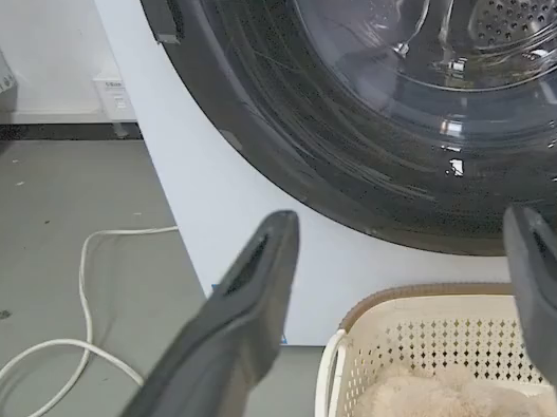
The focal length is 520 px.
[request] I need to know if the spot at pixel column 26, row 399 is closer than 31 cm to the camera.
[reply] No.
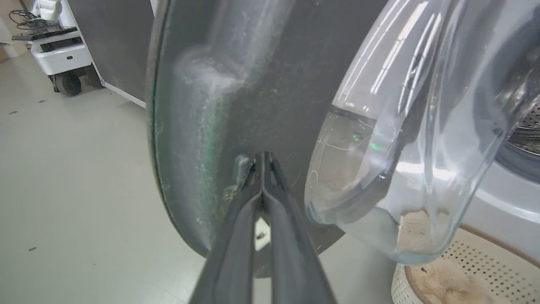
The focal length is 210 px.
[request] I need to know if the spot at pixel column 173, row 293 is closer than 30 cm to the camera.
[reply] No.
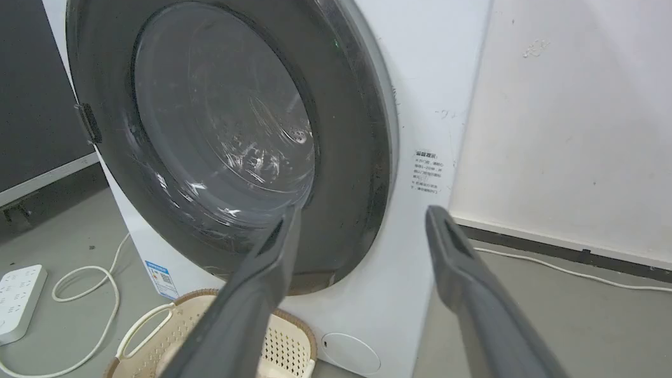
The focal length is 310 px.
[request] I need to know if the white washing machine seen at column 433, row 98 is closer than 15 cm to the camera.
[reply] No.
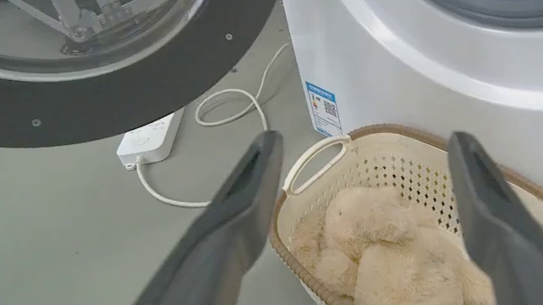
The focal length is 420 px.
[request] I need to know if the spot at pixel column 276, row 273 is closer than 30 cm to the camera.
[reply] No.
